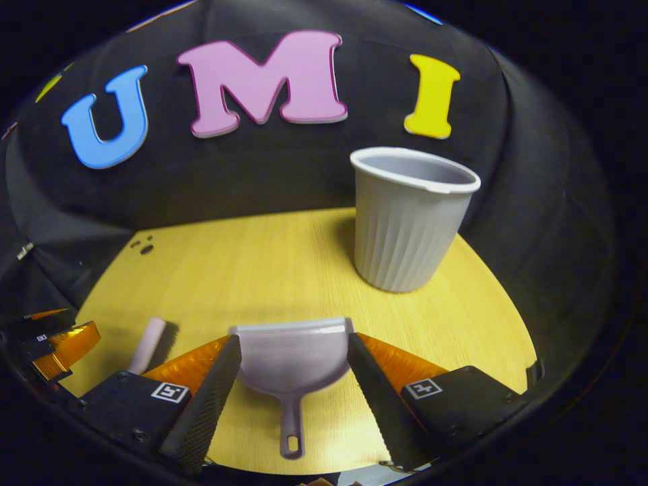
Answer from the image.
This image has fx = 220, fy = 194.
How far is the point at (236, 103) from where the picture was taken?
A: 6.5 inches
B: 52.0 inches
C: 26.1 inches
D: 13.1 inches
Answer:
D
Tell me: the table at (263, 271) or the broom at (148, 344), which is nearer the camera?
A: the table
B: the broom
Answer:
B
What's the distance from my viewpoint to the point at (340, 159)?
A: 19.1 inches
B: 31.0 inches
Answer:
A
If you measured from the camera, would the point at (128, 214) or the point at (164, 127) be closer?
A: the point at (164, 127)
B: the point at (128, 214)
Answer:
A
